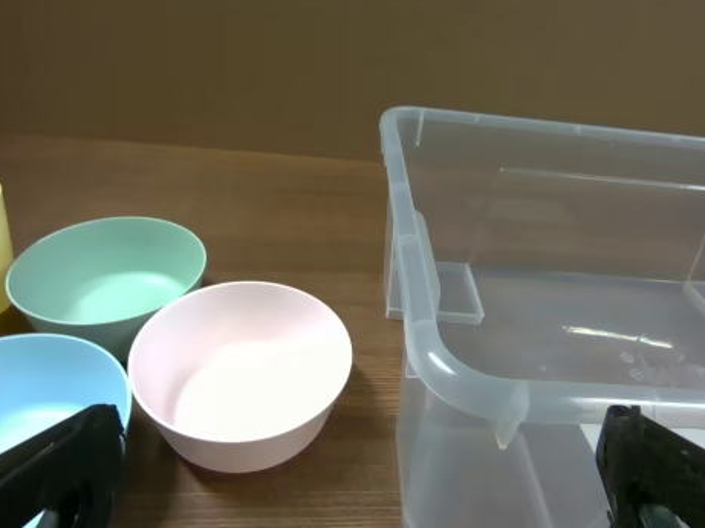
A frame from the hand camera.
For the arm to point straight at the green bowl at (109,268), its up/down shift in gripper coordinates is 4 in down.
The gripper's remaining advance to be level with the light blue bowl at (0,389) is 5 in.
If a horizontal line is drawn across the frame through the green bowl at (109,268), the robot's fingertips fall below it.
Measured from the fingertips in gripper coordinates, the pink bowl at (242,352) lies 3 in to the left, 5 in down and 7 in forward.
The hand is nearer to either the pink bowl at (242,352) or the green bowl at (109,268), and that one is the pink bowl.
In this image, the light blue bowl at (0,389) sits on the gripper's left.
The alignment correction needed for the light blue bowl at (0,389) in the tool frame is 8 in to the left and 4 in down.
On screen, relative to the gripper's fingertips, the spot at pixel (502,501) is lower.
